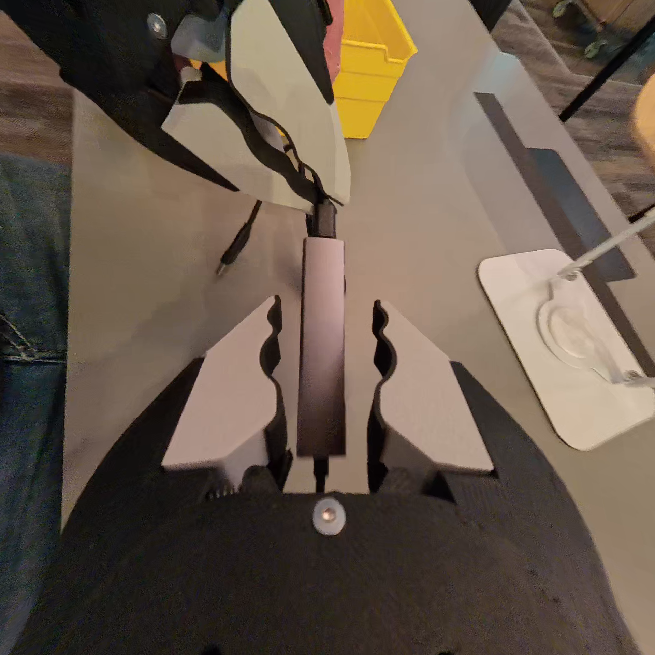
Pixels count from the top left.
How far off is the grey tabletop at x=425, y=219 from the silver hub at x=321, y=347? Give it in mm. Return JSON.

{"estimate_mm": 293}

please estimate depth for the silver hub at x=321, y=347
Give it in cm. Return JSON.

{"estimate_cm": 12.4}

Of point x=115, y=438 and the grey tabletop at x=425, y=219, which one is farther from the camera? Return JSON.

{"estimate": "grey tabletop at x=425, y=219"}

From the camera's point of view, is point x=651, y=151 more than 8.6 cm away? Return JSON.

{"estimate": true}

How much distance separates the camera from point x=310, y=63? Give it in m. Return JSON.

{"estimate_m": 0.103}

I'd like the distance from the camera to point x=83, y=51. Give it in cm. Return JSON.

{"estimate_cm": 9.4}

